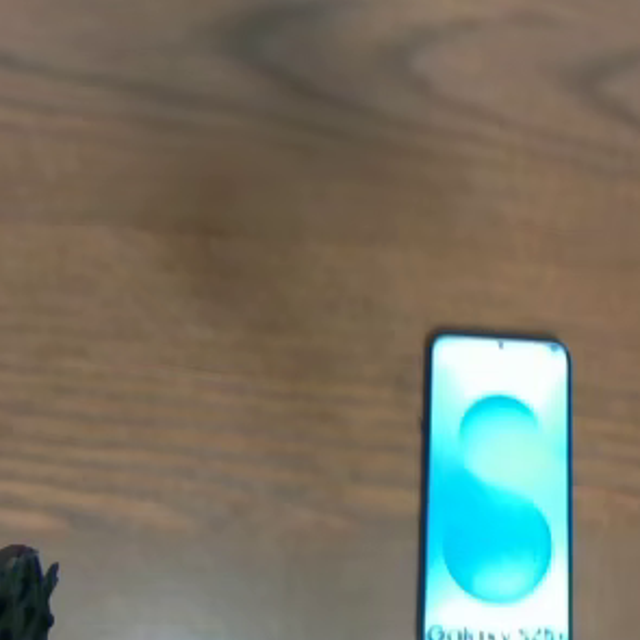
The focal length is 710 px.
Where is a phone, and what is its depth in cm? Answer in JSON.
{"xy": [497, 395], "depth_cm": 35.6}
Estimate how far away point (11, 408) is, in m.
0.324
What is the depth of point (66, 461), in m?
0.324
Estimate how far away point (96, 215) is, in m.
0.346
